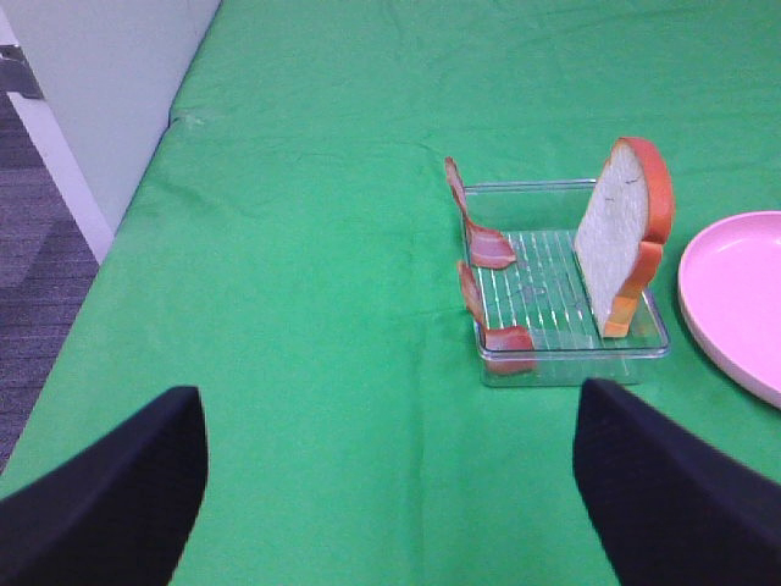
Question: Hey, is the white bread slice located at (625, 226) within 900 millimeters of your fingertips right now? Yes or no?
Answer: Yes.

